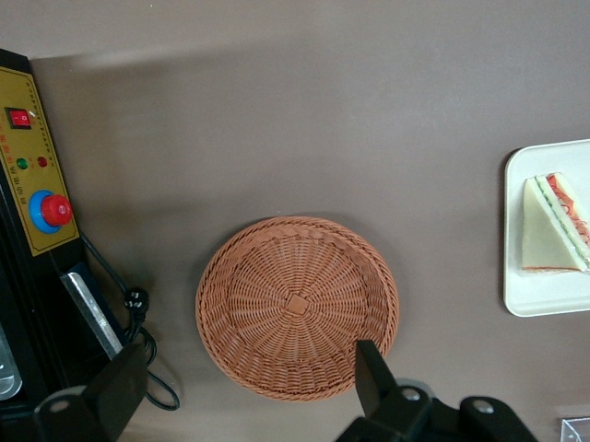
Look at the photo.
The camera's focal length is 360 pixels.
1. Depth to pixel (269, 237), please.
Depth: 51.6 cm.
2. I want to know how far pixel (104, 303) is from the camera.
Maybe 53.9 cm.
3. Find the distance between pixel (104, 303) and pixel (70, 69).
Roughly 34.0 cm in a straight line.
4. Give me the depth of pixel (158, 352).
Roughly 59.6 cm from the viewpoint.
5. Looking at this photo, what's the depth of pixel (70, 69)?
That's 49.6 cm.
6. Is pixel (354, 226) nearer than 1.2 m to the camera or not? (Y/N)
Y.
